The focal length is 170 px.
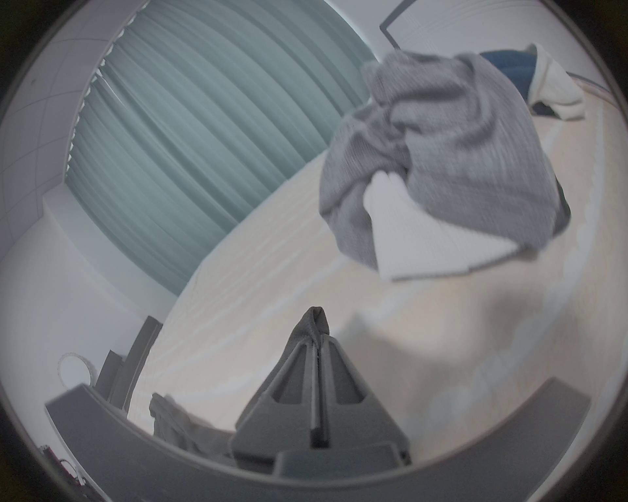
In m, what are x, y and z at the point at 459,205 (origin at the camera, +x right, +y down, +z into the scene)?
(0.071, -0.023, 0.065)

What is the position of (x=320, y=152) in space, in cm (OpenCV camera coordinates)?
(5.1, -73.3, 114.7)

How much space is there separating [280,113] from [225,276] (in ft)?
3.797

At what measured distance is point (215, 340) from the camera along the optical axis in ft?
0.797

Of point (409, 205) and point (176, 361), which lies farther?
point (176, 361)

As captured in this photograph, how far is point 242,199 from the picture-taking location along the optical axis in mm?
1322

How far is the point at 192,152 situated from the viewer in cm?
104.4

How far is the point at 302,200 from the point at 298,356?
0.406 metres

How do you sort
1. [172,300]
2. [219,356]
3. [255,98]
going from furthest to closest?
[172,300]
[255,98]
[219,356]

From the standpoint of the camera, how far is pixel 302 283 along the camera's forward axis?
198mm

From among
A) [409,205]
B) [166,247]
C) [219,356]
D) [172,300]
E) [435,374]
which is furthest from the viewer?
[172,300]

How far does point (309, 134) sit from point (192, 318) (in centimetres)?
127.3

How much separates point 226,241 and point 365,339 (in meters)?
1.026

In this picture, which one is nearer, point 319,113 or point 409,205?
point 409,205

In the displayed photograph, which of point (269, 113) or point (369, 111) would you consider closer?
point (369, 111)

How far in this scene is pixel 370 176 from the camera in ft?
0.478

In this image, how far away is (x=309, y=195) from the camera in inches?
16.76

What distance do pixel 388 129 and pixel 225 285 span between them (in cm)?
43.9

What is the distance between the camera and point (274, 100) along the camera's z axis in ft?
2.982

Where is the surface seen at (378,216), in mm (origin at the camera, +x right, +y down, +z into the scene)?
(49, -26, 120)

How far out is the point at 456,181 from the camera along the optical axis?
61mm

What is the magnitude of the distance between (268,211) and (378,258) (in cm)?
60.1

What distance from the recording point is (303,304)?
0.172 m
